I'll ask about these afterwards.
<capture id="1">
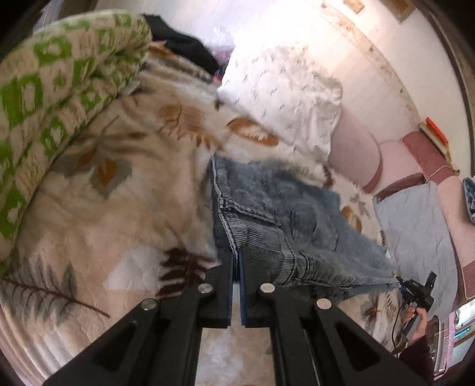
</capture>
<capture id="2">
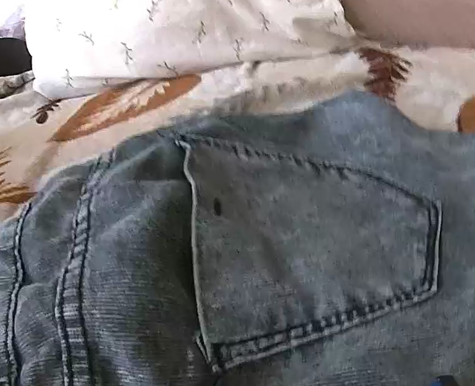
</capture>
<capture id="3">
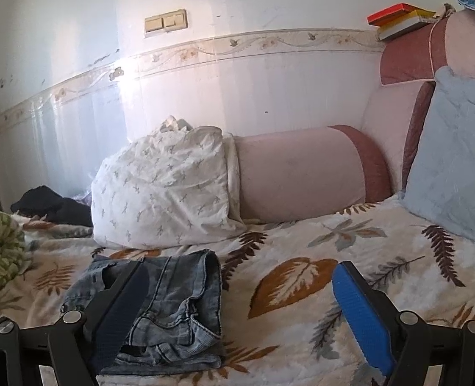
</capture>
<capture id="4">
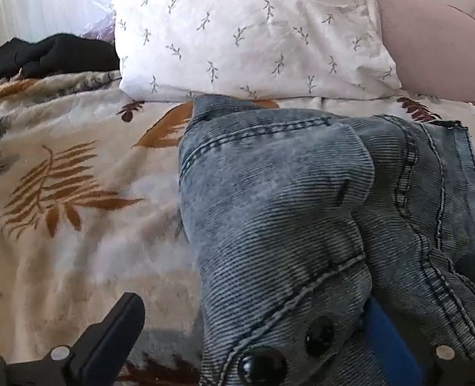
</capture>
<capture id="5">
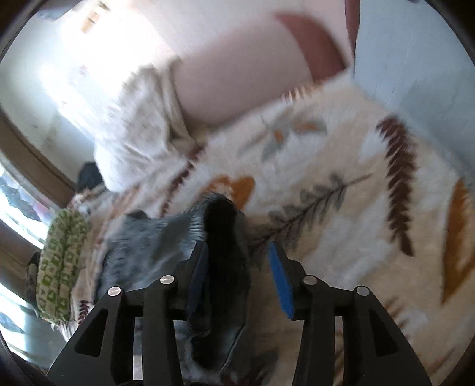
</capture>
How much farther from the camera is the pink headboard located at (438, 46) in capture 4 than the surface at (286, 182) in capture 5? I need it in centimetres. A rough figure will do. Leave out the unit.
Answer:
12
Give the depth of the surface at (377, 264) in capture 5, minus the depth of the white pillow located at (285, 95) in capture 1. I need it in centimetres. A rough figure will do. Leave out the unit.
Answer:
-26
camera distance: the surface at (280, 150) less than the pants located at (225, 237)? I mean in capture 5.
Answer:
No
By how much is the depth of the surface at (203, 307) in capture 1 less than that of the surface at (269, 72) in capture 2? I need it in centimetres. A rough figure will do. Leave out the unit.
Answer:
32
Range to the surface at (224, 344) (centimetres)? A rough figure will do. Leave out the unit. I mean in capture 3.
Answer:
28
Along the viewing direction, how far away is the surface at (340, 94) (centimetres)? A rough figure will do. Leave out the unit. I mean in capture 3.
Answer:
87
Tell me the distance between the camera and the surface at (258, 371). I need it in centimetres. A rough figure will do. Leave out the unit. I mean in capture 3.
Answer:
23
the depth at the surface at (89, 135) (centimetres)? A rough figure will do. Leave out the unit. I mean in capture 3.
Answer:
92
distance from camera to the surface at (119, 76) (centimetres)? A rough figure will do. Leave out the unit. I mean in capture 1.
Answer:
21
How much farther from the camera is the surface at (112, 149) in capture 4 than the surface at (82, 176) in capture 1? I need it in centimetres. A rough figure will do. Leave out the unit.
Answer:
10
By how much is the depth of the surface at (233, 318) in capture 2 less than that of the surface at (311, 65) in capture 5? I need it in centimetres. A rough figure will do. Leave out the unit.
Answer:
20
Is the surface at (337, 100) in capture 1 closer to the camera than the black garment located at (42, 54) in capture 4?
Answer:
No
